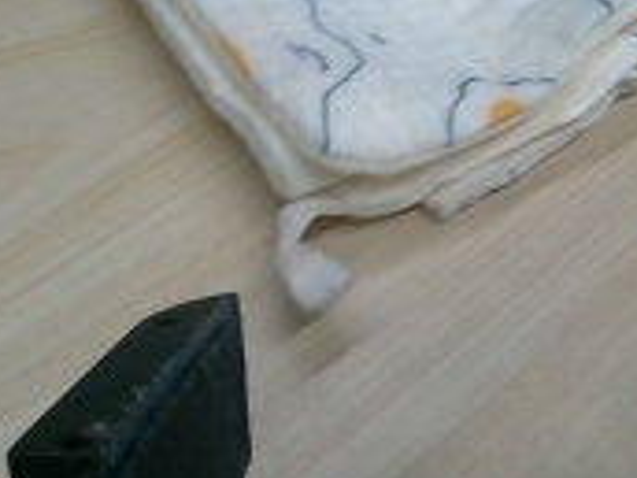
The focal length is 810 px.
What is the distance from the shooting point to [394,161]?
0.512ft

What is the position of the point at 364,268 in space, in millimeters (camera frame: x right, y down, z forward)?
(10, 6, 159)

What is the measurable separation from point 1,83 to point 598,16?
5.17 inches

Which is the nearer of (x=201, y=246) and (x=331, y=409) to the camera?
(x=331, y=409)

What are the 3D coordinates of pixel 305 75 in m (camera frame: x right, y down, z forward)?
(-0.002, -0.032, 0.166)

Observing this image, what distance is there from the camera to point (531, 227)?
0.546 ft

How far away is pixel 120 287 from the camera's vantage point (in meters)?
0.16

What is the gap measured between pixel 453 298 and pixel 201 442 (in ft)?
0.26

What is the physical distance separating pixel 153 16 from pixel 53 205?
52mm

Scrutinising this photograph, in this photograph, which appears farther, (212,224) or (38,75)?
(38,75)

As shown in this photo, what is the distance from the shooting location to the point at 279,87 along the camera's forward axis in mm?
165

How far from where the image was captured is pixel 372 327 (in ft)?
0.49

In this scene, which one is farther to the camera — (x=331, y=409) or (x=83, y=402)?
(x=331, y=409)

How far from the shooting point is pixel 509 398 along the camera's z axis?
141 millimetres

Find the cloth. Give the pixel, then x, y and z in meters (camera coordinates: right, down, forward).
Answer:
(416,5), at (0.023, -0.054, 0.188)

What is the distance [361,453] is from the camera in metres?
0.14

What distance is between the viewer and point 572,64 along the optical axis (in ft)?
0.56
